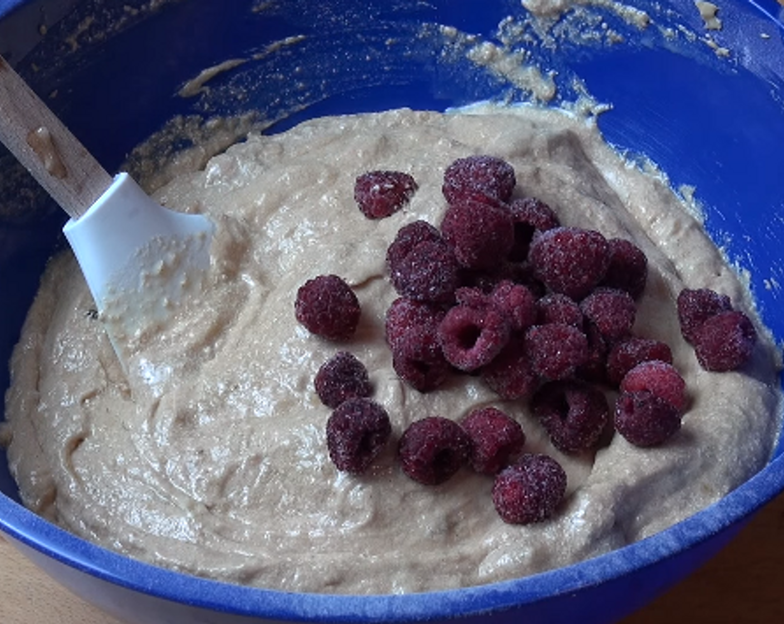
Please check if the frozen raspberry near x=570, y=260's width goes beyond 2 inches.
A) Yes B) No
B
How far is the frozen raspberry near x=570, y=260 from me, looking through this camera?
A) 54.5 inches B) 14.1 inches C) 27.8 inches D) 107.1 inches
B
